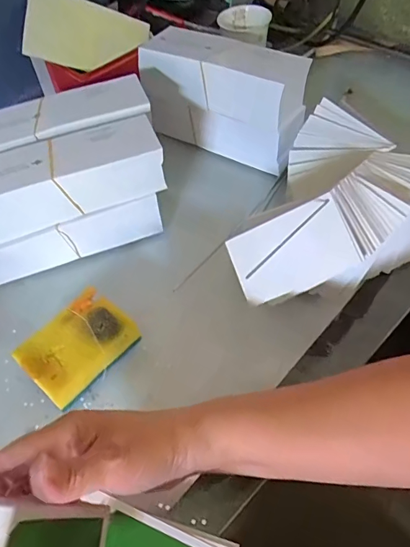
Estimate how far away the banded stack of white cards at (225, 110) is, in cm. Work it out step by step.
Opposite edges: (139, 78), (304, 120)
Physical size ≈ 21.4 cm
Size in the image = √((304 − 139)² + (120 − 78)²) = 170 px
Focal length ≈ 440 px
Distance from the camera = focal length × physical size ÷ size in the image = 440 × 21.4 ÷ 170 = 55.4 cm
